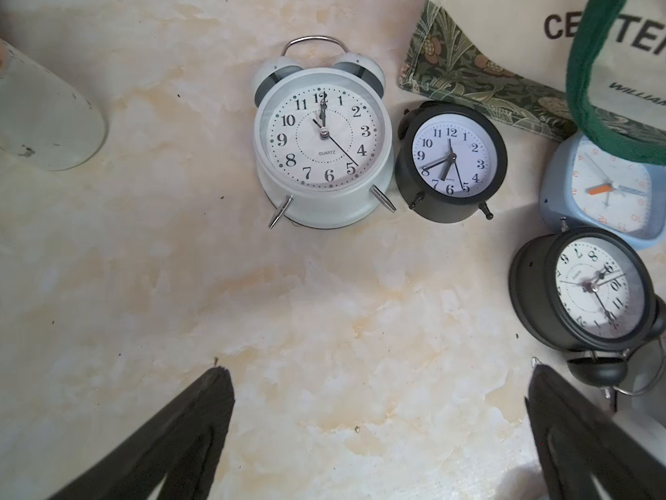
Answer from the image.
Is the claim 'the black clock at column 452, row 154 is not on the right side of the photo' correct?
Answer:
No
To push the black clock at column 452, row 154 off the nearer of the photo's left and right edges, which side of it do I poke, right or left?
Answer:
Left
